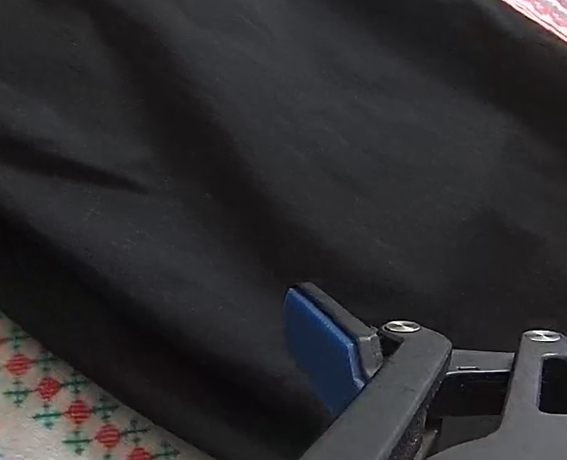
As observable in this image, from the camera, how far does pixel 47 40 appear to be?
0.203m

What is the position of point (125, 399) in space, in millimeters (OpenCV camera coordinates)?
(-40, 45, 163)

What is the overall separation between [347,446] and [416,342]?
0.104 feet

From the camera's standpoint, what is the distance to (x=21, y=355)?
163 mm

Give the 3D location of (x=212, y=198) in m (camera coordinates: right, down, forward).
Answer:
(-0.022, -0.010, 0.196)

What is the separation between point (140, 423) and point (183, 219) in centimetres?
6.1

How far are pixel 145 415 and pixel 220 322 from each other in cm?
3.2

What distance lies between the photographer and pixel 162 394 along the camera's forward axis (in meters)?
0.165

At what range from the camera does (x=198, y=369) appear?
0.557 feet

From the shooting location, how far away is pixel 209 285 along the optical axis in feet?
0.588

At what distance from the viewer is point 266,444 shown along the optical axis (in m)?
0.167

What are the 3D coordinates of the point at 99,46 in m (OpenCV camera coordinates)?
(-0.062, -0.063, 0.208)

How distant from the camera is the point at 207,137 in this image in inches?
8.00

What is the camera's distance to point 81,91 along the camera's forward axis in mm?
198

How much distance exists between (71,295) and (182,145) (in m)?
0.061

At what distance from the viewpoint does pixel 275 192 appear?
0.663 ft

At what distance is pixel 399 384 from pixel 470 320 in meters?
0.114
